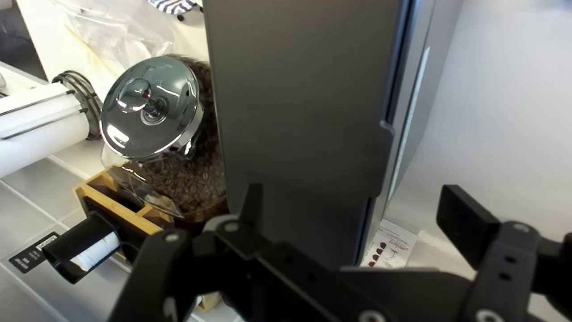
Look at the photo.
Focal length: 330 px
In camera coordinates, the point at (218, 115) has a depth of 0.24 m.
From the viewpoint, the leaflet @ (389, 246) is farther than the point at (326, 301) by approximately 0.43 m.
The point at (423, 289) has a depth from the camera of 0.09 m.
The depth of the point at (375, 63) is 0.16 m.
